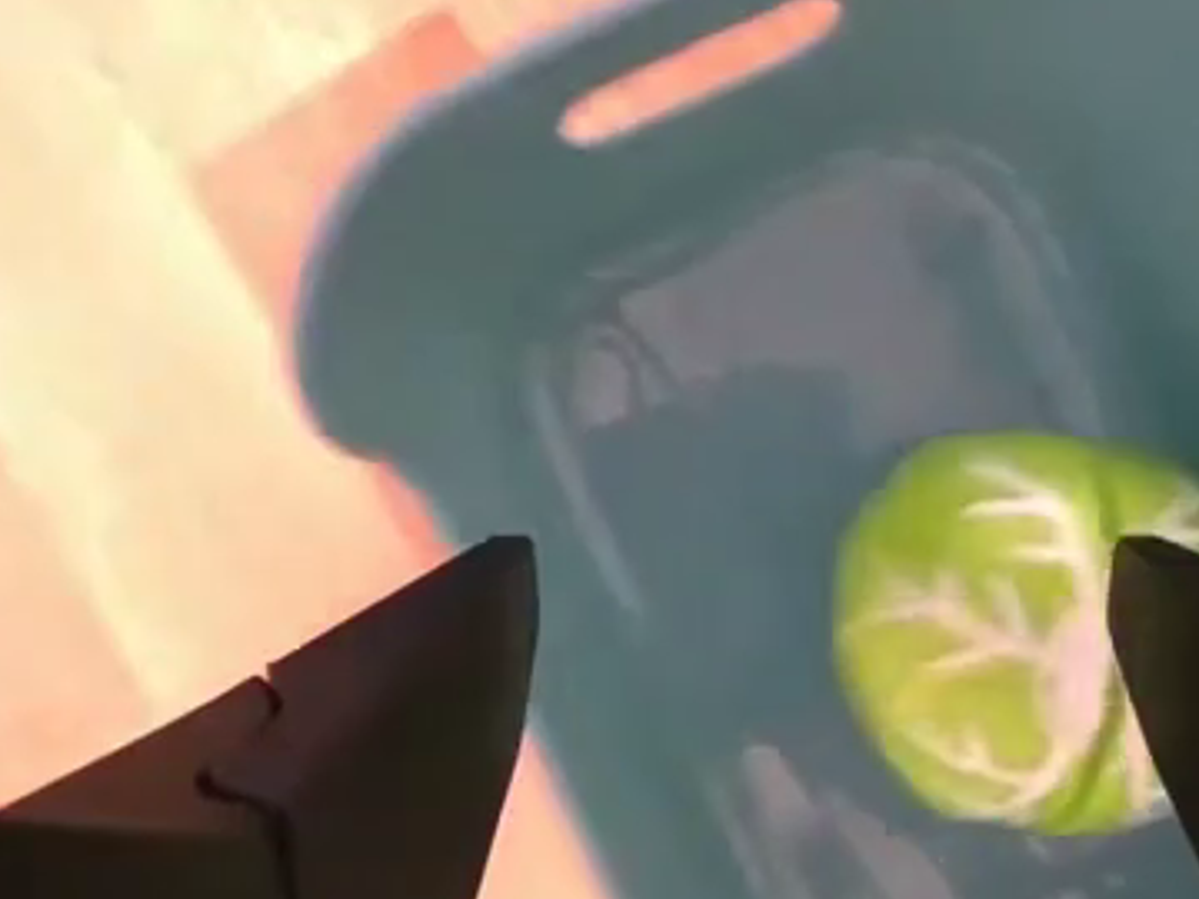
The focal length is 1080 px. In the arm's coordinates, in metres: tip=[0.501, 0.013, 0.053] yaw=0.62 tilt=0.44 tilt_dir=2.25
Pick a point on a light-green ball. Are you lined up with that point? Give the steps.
Light-green ball: pixel (1000, 634)
Where the gripper would land: (823, 579)
Offset right in the image ≈ 0.018 m
Offset up in the image ≈ -0.006 m
Image right, in the arm's axes = (cos(yaw), sin(yaw)) = (cos(0.62), sin(0.62)) = (0.814, 0.581)
Image up, in the arm's axes = (-sin(yaw), cos(yaw)) = (-0.581, 0.814)
Move = offset right × image right + offset up × image up = 0.018 × (0.814, 0.581) + (-0.006) × (-0.581, 0.814) = (0.018, 0.006) m
New position = tip + move = (0.501, 0.013) + (0.018, 0.006) = (0.519, 0.019) m
Distance to move = √(0.018² + 0.006²) = 0.019 m
Lined up (within 0.02 m)? 0.019 < 0.02, so yes
